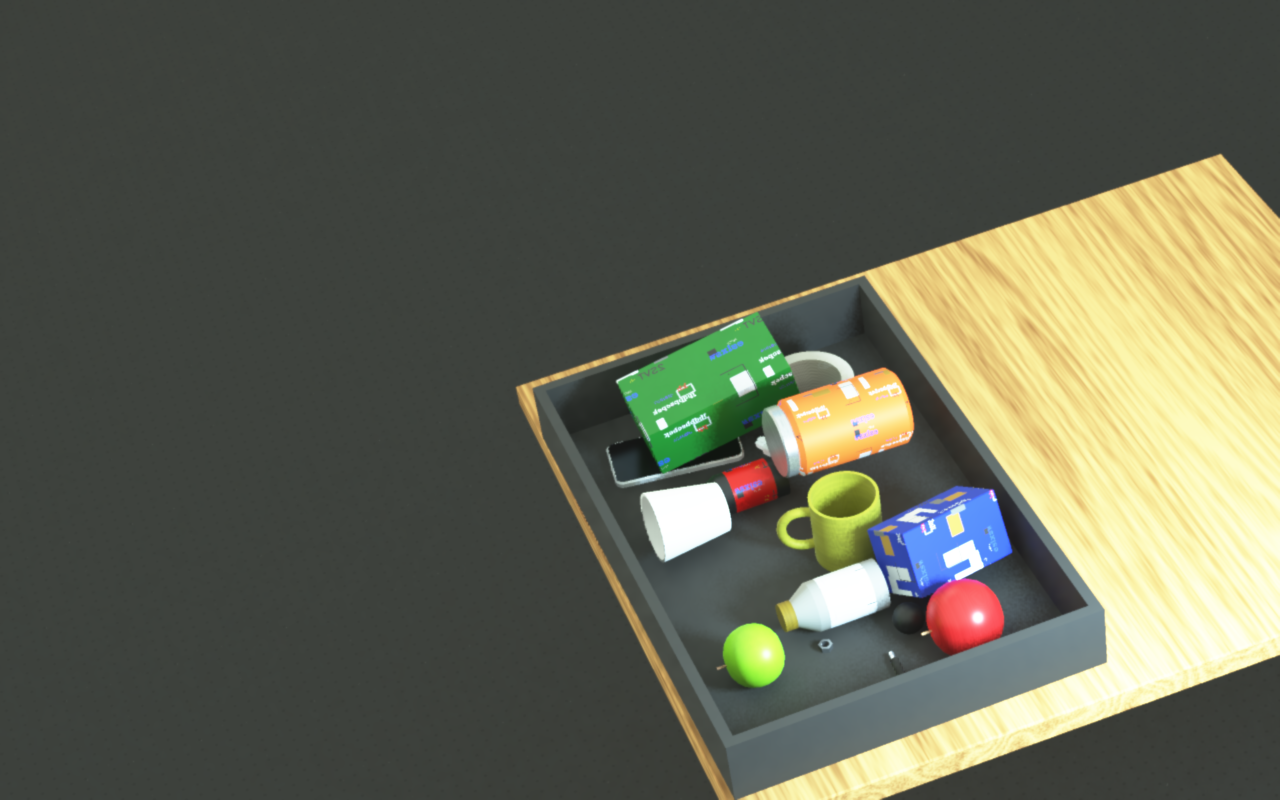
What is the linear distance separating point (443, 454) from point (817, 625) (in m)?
1.538

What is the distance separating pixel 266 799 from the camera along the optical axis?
396.4 centimetres

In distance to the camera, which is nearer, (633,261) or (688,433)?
(688,433)

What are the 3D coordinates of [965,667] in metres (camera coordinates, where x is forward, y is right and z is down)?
(2.870, 0.316, 0.260)

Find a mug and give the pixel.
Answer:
[838, 519]

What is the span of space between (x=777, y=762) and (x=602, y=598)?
52.15 inches

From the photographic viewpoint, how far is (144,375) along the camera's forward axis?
4.698 m

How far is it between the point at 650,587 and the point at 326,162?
222.7cm

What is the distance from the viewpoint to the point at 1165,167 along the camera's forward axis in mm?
4736

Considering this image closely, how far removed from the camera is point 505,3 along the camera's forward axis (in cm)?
537.9

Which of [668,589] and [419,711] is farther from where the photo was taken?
[419,711]

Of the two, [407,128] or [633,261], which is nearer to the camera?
[633,261]

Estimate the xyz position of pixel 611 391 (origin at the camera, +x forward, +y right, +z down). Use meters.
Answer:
(3.294, -0.032, -0.009)

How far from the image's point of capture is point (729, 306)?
182.02 inches

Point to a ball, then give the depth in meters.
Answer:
(908, 618), 2.979 meters

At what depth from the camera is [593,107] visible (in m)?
5.088

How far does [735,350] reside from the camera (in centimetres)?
320.4

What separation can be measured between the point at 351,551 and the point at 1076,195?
1.307 meters

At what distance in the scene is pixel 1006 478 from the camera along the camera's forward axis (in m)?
3.050
